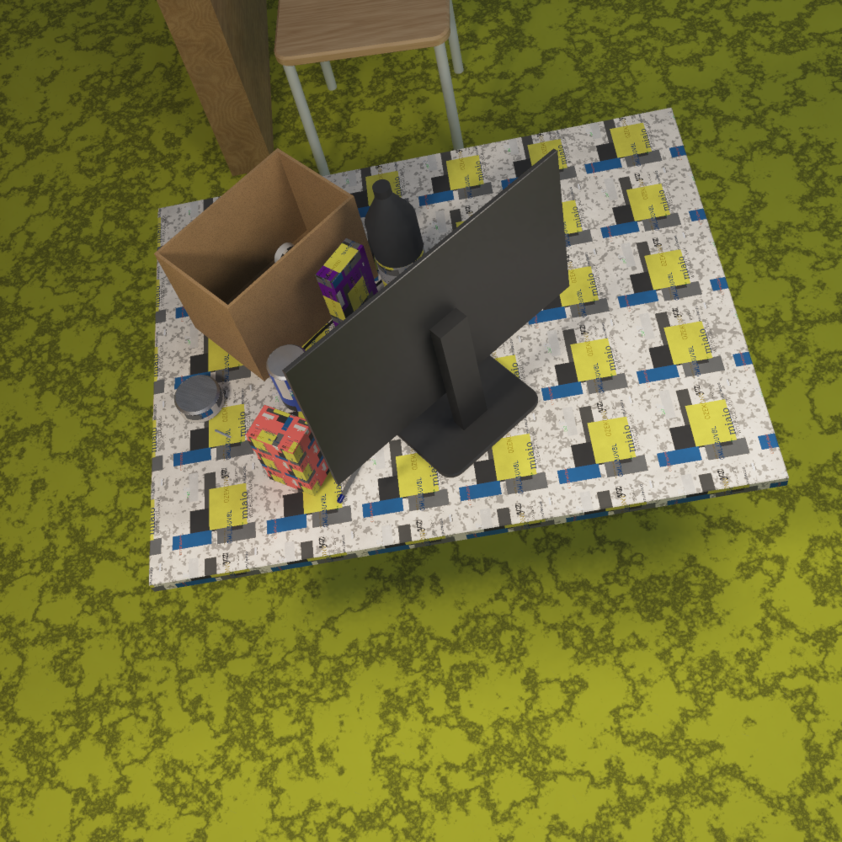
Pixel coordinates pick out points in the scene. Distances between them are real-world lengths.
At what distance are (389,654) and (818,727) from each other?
0.878m

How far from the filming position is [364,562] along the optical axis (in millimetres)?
2601

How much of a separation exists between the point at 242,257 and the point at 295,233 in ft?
0.434

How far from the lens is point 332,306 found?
2.015 meters

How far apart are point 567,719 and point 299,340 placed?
0.945 m

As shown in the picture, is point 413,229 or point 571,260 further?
point 571,260

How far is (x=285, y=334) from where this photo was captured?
2063mm

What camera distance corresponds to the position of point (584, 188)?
7.239 ft

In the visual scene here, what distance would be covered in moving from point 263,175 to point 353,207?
0.651 feet

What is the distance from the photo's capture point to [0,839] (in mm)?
2404

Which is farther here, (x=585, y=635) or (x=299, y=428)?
(x=585, y=635)

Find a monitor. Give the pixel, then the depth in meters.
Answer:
(440, 338), 1.731 meters

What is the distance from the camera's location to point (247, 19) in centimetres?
328.4

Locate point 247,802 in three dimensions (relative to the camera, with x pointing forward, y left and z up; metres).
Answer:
(2.360, 0.354, -0.780)

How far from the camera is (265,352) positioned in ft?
6.718

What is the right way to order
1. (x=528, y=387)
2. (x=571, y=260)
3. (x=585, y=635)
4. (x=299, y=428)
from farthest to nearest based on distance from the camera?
(x=585, y=635), (x=571, y=260), (x=528, y=387), (x=299, y=428)

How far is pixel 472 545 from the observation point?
8.459 ft

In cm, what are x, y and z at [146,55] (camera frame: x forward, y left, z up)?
(364.8, 86.7, 115.4)
